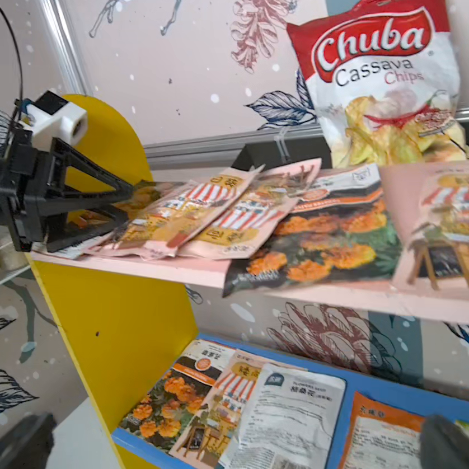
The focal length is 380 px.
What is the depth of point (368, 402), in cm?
44.4
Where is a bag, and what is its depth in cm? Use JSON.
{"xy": [375, 55], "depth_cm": 42.5}
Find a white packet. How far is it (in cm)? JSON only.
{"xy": [274, 458], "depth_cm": 40.4}
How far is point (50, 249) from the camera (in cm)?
36.5
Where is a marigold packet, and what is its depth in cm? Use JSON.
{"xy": [233, 237], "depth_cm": 29.4}
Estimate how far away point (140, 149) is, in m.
0.535
